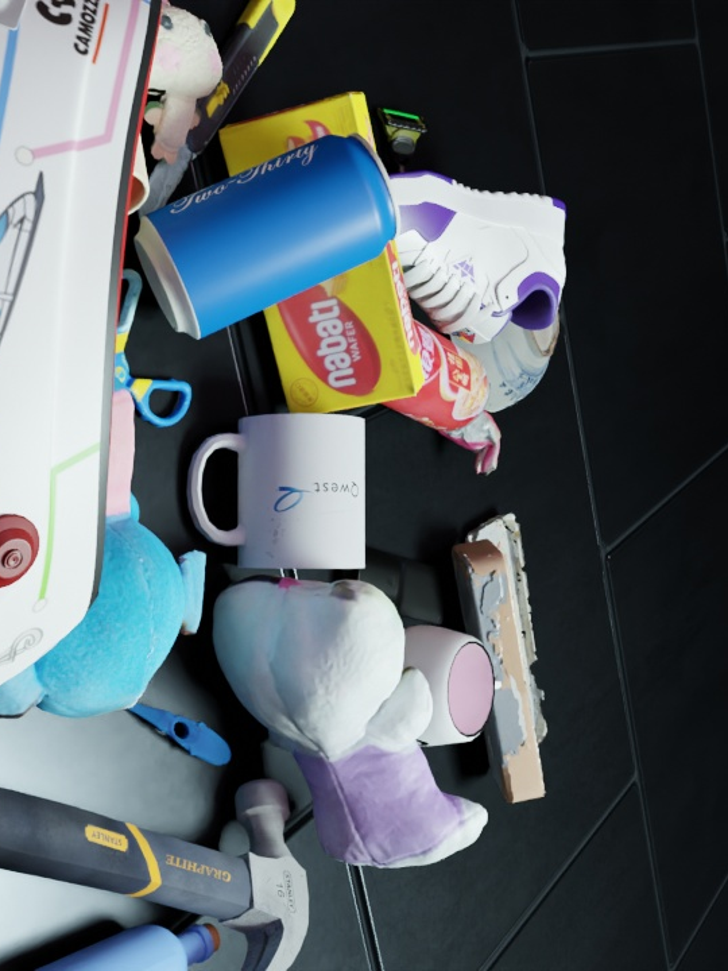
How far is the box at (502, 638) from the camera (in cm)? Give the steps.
Opposite edges: (484, 522), (521, 802)
True size ≈ 24.0 cm
Apparent size = sqrt((521 - 484)^2 + (802 - 522)^2) = 282 px
Focal length ≈ 1240 px
Depth = focal length * true size / apparent size = 1240 * 24.0 / 282 = 105.5 cm
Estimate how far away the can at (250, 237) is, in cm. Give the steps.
Opposite edges: (151, 288), (388, 177)
True size ≈ 15.7 cm
Apparent size = sqrt((388 - 151)^2 + (288 - 177)^2) = 262 px
Depth = focal length * true size / apparent size = 1240 * 15.7 / 262 = 74.3 cm
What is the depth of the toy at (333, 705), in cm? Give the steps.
Opposite edges: (281, 578), (409, 866)
True size ≈ 20.0 cm
Apparent size = sqrt((409 - 281)^2 + (866 - 578)^2) = 315 px
Depth = focal length * true size / apparent size = 1240 * 20.0 / 315 = 78.7 cm
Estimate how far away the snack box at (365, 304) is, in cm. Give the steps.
Opposite edges: (286, 109), (361, 408)
True size ≈ 20.5 cm
Apparent size = sqrt((361 - 286)^2 + (408 - 109)^2) = 308 px
Depth = focal length * true size / apparent size = 1240 * 20.5 / 308 = 82.5 cm
